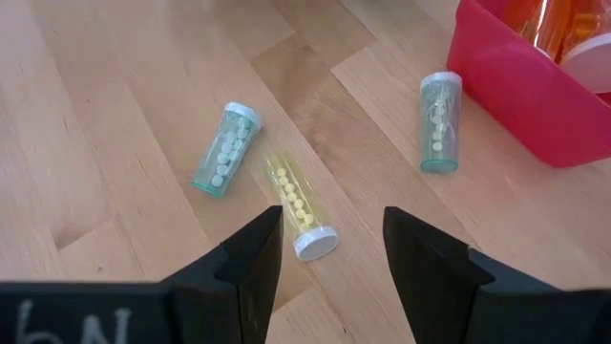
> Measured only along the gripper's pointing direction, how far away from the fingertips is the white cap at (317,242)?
2.4 in
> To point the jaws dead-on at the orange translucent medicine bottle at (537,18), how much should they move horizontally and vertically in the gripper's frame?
right 5.5 in, up 3.1 in
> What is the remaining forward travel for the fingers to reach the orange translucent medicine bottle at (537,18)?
4.9 in
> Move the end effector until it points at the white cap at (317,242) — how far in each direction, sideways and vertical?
left 0.2 in, down 1.9 in
